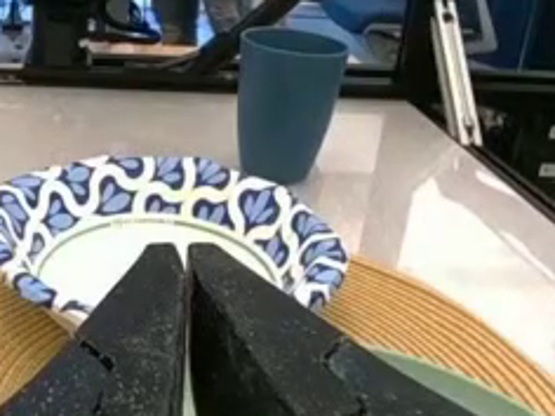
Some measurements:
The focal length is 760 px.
Q1. Estimate the distance between the camera and the surface at (191, 149).
A1. 63.4 cm.

Q2. i need the depth for the surface at (469, 240)
A2. 55.5 cm.

Q3. Need the farther of the surface at (217, 85) and the surface at (67, 412) from the camera.
A3. The surface at (217, 85).

Q4. The surface at (172, 123) or the surface at (523, 17), farther from camera?
A4. The surface at (523, 17).

Q5. What's the depth to the surface at (27, 123)?
A5. 63.3 cm.

Q6. What distance separates the surface at (469, 240) from the surface at (67, 412)?
A6. 51.5 cm.

